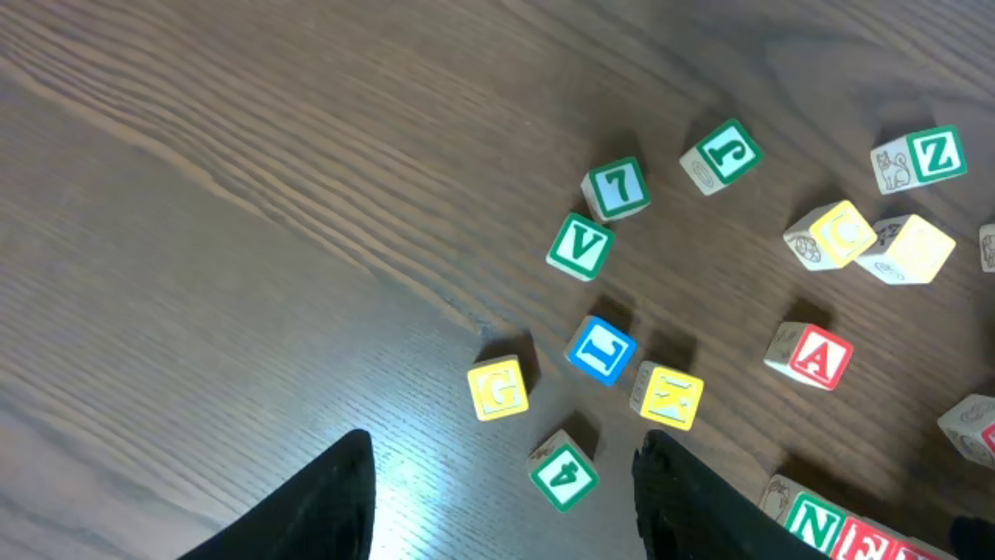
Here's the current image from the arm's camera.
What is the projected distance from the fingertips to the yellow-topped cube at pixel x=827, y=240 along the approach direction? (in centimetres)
about 20.0 centimetres
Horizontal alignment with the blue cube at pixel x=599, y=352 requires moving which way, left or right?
right
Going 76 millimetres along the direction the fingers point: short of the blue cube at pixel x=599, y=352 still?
yes
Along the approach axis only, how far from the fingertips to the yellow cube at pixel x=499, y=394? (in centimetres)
about 16.1 centimetres
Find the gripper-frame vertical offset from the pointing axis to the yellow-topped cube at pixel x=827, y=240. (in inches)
down by 1.3 inches
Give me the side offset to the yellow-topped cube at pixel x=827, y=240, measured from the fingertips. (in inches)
right by 7.4 inches
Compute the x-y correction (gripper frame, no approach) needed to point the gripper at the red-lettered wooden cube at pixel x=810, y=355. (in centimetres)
right by 17.8 centimetres; down by 9.3 centimetres
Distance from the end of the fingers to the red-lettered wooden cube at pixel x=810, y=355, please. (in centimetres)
about 26.2 centimetres
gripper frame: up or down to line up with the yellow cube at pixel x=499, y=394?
down
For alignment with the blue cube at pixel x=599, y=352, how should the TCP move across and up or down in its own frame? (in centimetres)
right by 5.7 centimetres; down by 9.2 centimetres
